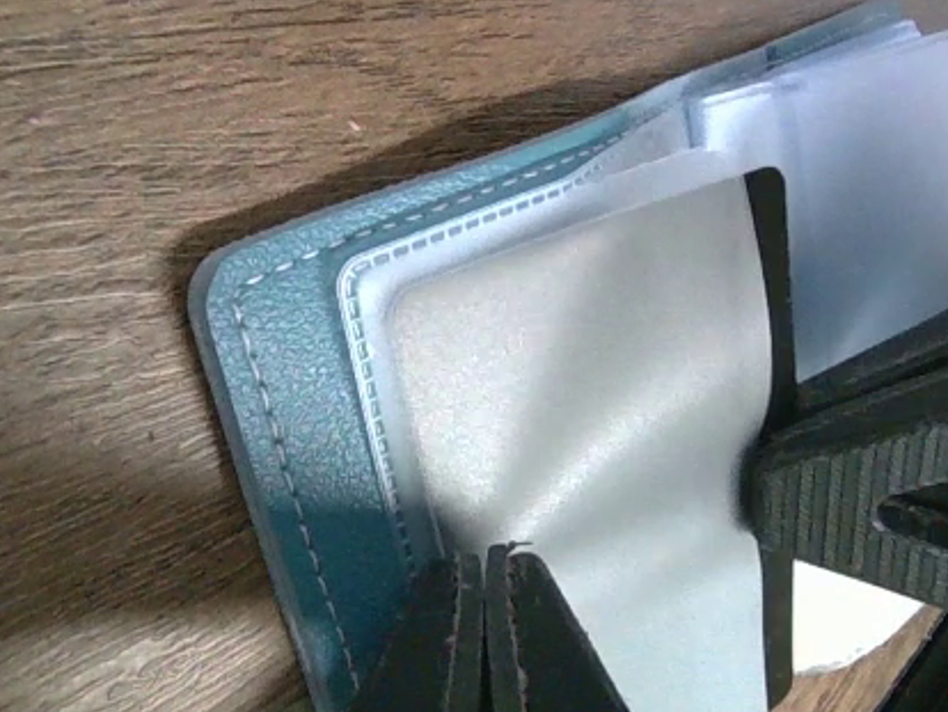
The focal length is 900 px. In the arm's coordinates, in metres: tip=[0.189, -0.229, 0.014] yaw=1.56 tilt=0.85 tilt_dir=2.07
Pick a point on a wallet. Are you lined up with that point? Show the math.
Wallet: at (523, 344)
Where the gripper would land, going straight down: (430, 586)
Gap right in the image ≈ 0.007 m
Gap up in the image ≈ 0.027 m
Image right, in the arm's axes = (cos(yaw), sin(yaw)) = (cos(1.56), sin(1.56)) = (0.011, 1.000)
Image up, in the arm's axes = (-sin(yaw), cos(yaw)) = (-1.000, 0.011)
Move = gap right × image right + gap up × image up = 0.007 × (0.011, 1.000) + 0.027 × (-1.000, 0.011) = (-0.027, 0.007) m
Target = tip + move = (0.189, -0.229) + (-0.027, 0.007) = (0.162, -0.222) m
Distance to move = √((-0.027)² + 0.007²) = 0.028 m
Lined up (within 0.02 m)? 0.028 ≥ 0.02, so no
